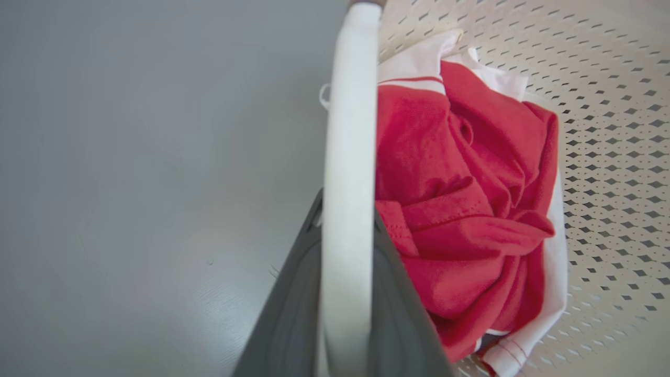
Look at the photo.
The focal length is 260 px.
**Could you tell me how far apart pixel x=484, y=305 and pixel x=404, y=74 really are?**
12.8cm

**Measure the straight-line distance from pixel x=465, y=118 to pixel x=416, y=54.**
4.5cm

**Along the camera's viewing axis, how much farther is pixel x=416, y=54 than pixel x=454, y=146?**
2.2cm

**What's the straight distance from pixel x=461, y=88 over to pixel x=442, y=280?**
10.0cm

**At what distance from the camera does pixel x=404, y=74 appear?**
13.5cm

